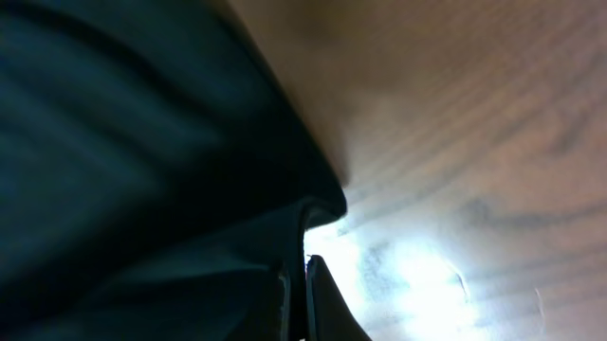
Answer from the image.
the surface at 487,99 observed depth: 159 millimetres
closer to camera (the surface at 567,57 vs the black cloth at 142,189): The surface at 567,57
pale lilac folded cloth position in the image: Not visible
